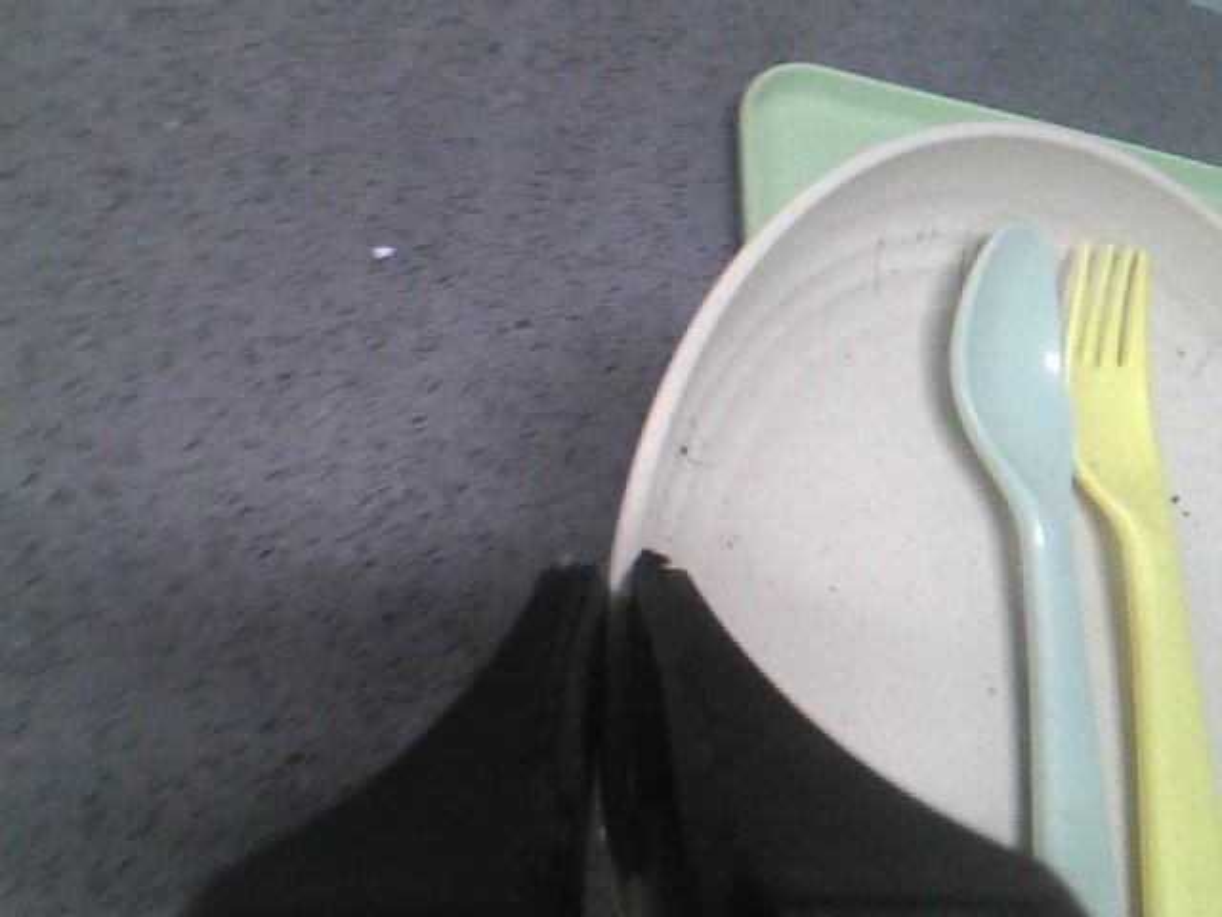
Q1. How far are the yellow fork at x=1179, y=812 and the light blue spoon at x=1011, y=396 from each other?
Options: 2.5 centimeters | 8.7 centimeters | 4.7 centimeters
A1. 8.7 centimeters

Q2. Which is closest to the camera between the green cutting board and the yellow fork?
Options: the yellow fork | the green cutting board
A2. the yellow fork

